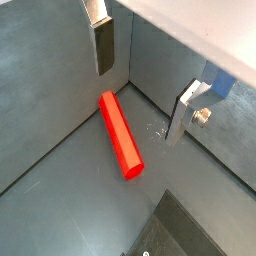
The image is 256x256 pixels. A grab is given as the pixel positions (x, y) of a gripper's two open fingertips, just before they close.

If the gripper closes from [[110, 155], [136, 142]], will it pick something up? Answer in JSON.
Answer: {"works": true}

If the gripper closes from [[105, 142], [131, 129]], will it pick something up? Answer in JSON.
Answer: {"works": true}

